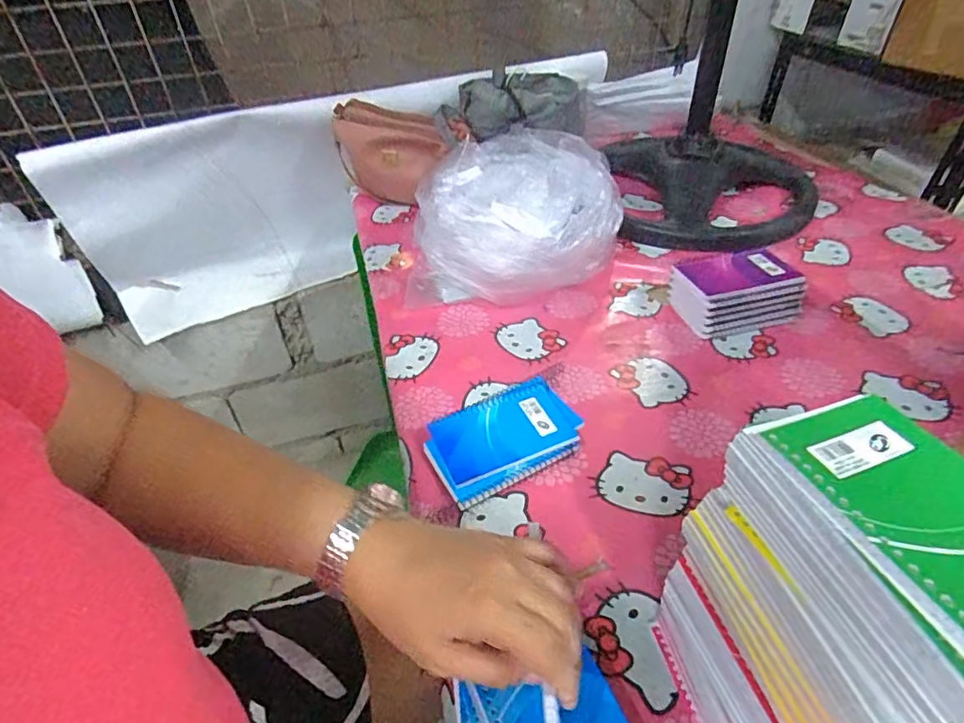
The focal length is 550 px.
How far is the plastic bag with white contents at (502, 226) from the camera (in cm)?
77.9
